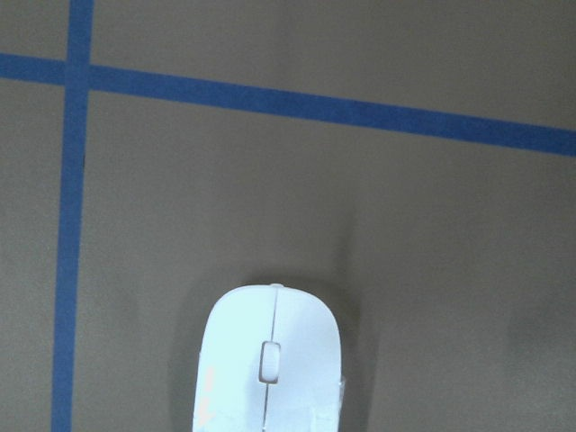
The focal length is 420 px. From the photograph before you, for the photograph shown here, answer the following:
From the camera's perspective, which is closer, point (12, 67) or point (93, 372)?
point (12, 67)

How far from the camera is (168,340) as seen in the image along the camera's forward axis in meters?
0.196

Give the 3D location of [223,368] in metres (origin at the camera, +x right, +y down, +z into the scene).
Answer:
(-0.027, 0.062, 0.173)

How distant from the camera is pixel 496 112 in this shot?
17.0 centimetres

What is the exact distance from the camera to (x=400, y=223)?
180 millimetres

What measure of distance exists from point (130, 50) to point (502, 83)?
0.154 metres

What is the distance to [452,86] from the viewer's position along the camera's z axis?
0.170 meters

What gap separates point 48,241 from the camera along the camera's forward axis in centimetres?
19.2

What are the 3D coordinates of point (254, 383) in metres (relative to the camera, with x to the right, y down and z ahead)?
(-0.014, 0.068, 0.172)

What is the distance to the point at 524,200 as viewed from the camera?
175 mm

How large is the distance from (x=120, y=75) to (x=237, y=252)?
9.1 cm

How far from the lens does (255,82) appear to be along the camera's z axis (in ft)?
0.573

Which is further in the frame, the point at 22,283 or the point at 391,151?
the point at 22,283

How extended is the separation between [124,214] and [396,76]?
0.131 metres

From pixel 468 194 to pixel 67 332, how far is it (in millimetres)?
193

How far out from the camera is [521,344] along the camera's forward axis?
18.4 cm

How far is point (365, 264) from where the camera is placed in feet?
0.603

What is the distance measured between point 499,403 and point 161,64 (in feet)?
0.695

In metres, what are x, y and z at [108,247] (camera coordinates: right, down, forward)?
(-0.082, 0.013, 0.191)

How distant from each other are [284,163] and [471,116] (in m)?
0.079
